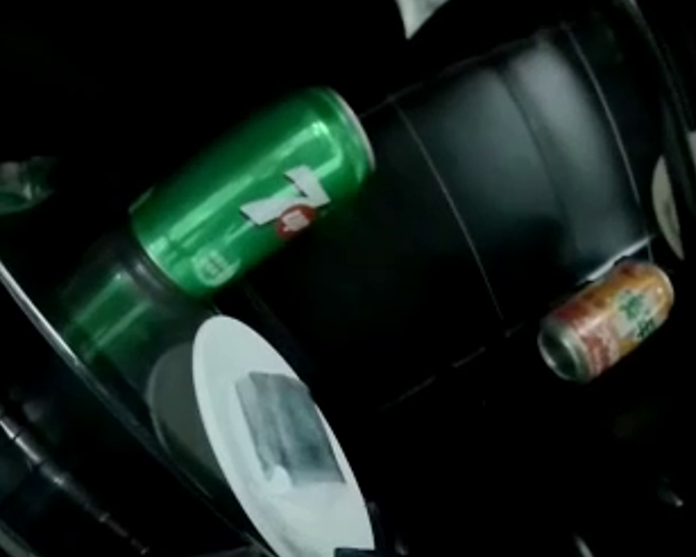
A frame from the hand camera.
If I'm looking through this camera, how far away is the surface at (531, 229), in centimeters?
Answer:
The estimated depth of the surface at (531, 229) from the camera is 34.0 cm.
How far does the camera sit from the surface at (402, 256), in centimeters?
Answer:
From the lens, the surface at (402, 256) is about 32.2 cm away.
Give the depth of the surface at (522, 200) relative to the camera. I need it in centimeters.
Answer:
Measured from the camera, the surface at (522, 200) is 33.4 cm away.
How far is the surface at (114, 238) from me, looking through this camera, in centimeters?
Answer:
The estimated depth of the surface at (114, 238) from the camera is 14.0 cm.
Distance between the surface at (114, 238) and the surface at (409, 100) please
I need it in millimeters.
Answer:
The distance of the surface at (114, 238) from the surface at (409, 100) is about 261 mm.
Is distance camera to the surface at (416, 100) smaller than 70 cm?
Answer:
yes
